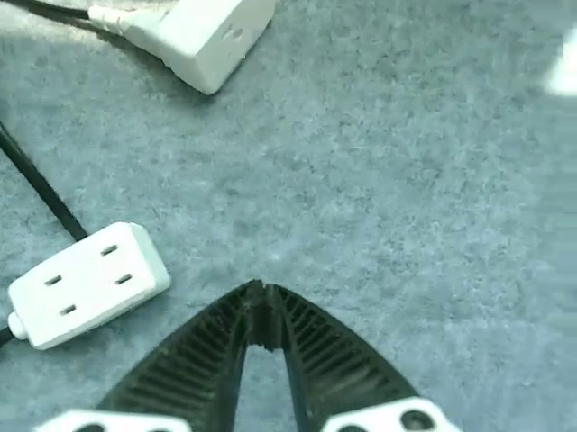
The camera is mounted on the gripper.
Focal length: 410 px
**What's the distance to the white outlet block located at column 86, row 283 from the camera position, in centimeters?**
About 14.7 centimeters

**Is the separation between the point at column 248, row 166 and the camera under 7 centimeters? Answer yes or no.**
No

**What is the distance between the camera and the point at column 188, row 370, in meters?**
About 0.088 meters

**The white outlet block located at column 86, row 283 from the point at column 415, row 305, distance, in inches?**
About 5.0 inches

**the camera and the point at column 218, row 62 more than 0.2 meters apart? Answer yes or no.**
No

